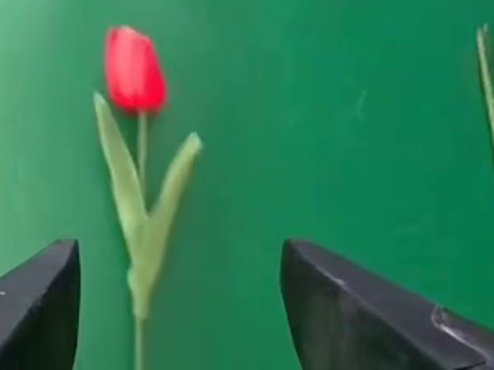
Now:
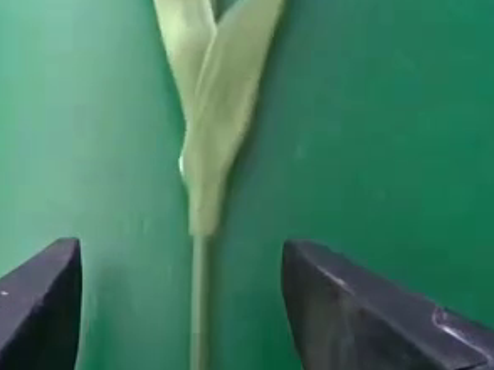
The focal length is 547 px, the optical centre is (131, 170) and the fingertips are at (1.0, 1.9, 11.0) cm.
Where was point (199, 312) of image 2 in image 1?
[139, 361]
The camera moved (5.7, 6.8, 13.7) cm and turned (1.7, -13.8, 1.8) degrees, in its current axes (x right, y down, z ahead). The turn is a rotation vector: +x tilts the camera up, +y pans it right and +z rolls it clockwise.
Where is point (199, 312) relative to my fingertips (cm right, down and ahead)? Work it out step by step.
Same point in image 1: (139, 361)
Lens distortion: small
With the camera's turn undone = (139, 361) rotated by (-1.7, 13.8, -1.8) degrees = (281, 384)
Shift in x = 281 - 199 = 82 px
Pixels from centre = 281 - 131 = 150 px
Depth = (focal length * move right - pixels from centre * move ahead) / shift = (547 * 5.7 - 150 * 13.7) / 82 = (3117.9 - 2055) / 82 = 1062.9 / 82 = 13.0 cm
Right of the camera = (x - centre x) * depth / focal length = (199 - 131) * 13.0 / 547 = 1.6 cm
Down from the camera = (y - centre y) * depth / focal length = (312 - 170) * 13.0 / 547 = 3.4 cm
From the fingertips = (right, down, depth) - fingertips = (1.6, 3.4, 13.0) - (1.0, 1.9, 11.0) = (0.6, 1.5, 2.0) cm
Between the fingers? no
